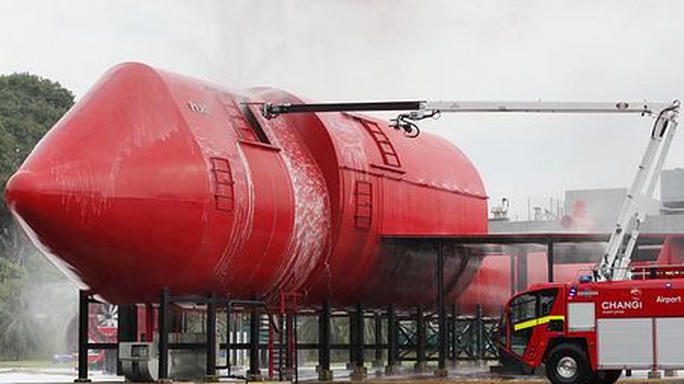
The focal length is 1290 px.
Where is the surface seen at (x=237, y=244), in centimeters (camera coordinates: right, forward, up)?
(-246, 3063, -123)

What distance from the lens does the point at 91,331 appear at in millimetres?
48965

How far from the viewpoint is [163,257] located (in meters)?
29.1

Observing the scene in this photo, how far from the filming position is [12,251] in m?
74.7

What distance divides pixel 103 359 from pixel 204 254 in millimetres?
19479

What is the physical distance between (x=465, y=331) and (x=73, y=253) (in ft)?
65.7

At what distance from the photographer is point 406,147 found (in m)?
39.0

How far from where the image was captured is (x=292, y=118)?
34780 mm

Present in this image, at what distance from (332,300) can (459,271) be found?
633 centimetres

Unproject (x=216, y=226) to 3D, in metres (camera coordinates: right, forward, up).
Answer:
(-2.87, 29.81, -0.78)

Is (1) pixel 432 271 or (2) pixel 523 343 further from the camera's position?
(1) pixel 432 271

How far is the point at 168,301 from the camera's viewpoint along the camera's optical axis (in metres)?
30.0

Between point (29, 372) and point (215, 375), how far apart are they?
14158mm

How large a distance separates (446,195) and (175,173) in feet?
43.6

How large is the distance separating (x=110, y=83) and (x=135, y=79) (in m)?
0.55

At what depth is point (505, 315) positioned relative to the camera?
31341 millimetres

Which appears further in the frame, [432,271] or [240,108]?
[432,271]

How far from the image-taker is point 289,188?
1281 inches

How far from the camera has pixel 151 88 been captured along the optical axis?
97.5ft

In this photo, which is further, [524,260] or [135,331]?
[524,260]

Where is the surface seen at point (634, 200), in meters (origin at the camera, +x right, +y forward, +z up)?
(8.12, 35.47, -0.23)
